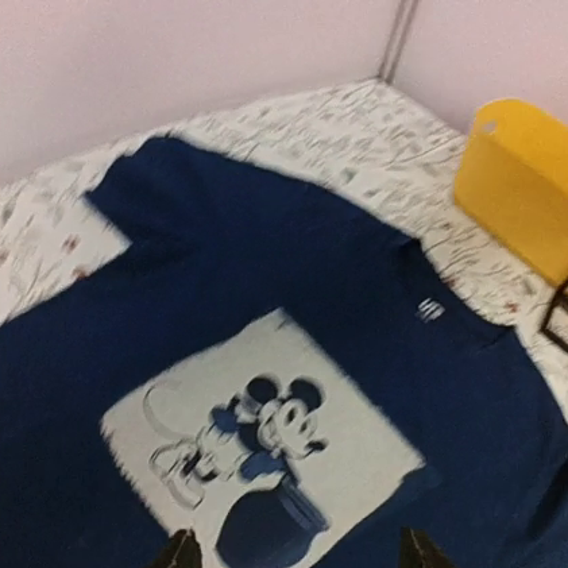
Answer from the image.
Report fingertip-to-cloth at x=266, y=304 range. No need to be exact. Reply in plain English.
31 cm from the fingertips.

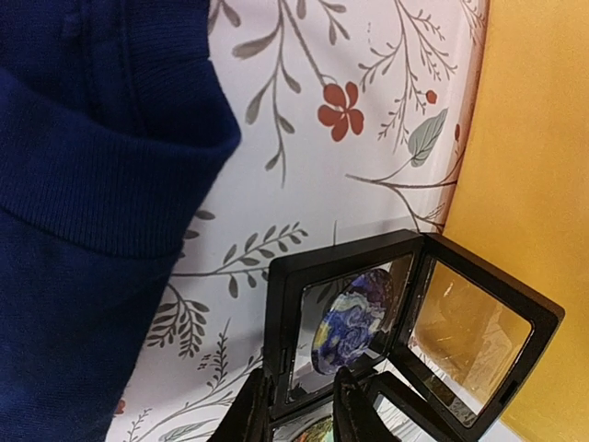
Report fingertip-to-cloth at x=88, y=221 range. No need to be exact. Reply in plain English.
8 cm from the fingertips.

